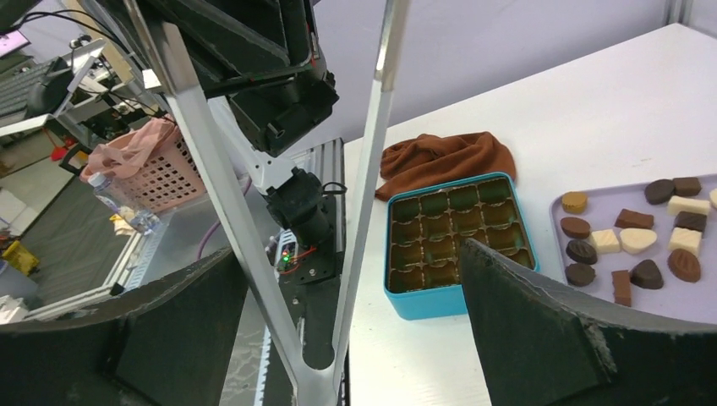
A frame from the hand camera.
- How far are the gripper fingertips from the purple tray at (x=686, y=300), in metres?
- 0.411 metres
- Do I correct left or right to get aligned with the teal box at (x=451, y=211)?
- right
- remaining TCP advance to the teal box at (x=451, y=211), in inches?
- 9.4 inches
